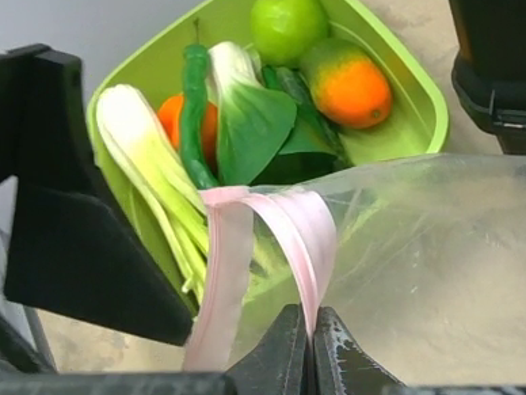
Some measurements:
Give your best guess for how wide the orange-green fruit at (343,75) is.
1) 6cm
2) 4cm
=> 1
